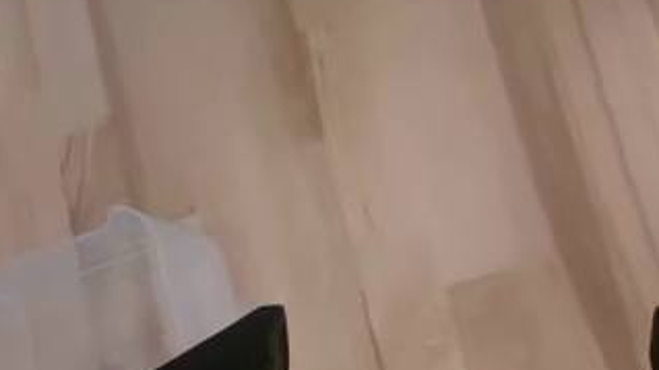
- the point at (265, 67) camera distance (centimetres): 43.0
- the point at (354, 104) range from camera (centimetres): 40.7
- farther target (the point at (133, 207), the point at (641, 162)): point at (133, 207)
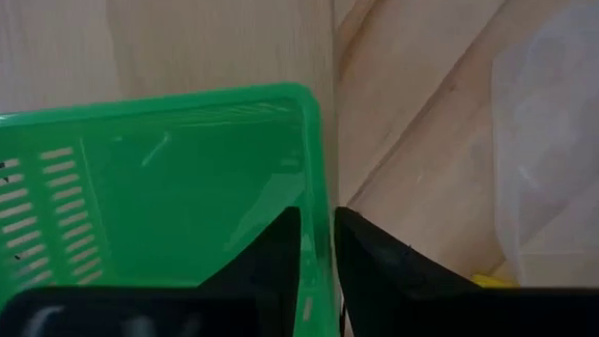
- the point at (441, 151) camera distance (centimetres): 28.1
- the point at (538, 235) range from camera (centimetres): 28.3
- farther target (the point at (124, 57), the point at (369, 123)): point at (369, 123)
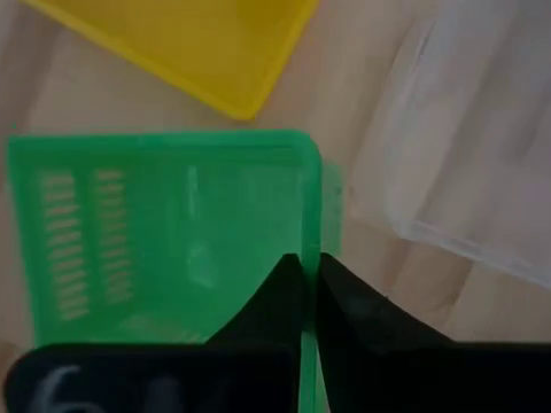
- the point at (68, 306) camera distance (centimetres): 17.3
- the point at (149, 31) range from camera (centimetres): 22.2
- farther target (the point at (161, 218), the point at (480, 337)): point at (480, 337)
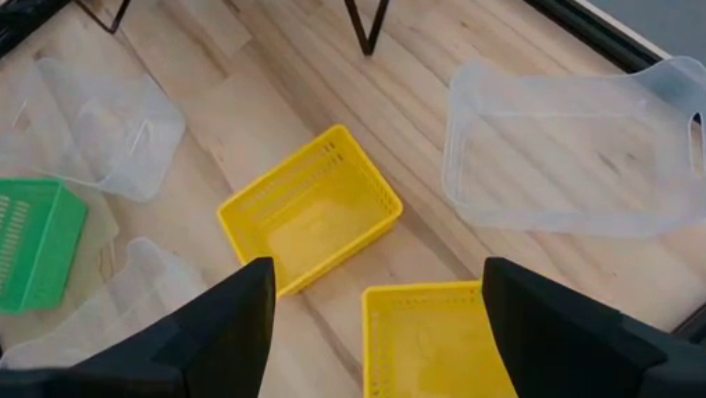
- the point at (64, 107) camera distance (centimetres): 62.4
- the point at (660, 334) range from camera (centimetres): 6.9
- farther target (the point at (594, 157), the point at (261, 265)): point at (594, 157)
